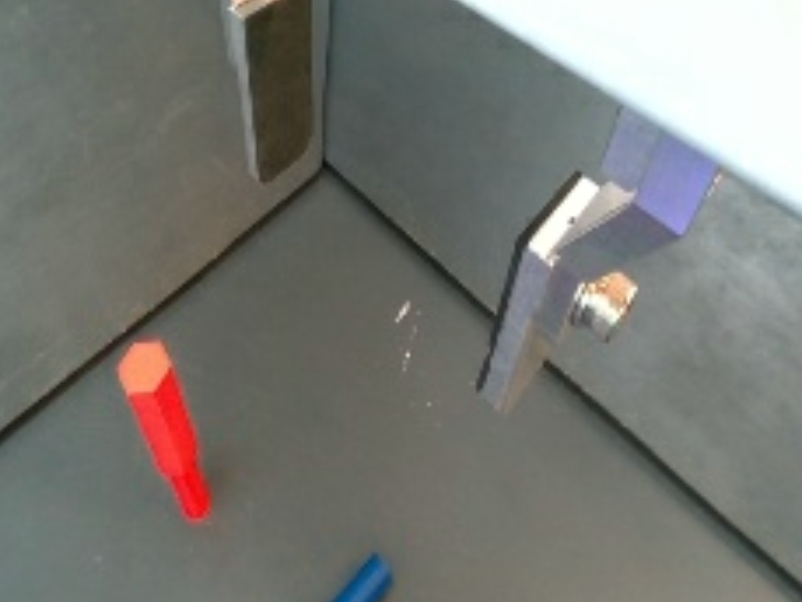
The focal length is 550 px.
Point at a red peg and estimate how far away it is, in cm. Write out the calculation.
Location: (169, 428)
Endpoints: (147, 440), (189, 423)
Apparent size = √((189 − 147)² + (440 − 423)²) = 45 px
Real size ≈ 1.9 cm
Distance = focal length × real size ÷ apparent size = 550 × 1.9 ÷ 45 = 23.2 cm
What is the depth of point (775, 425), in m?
0.29
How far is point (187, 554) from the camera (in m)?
0.30
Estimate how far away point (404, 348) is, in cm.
36.4
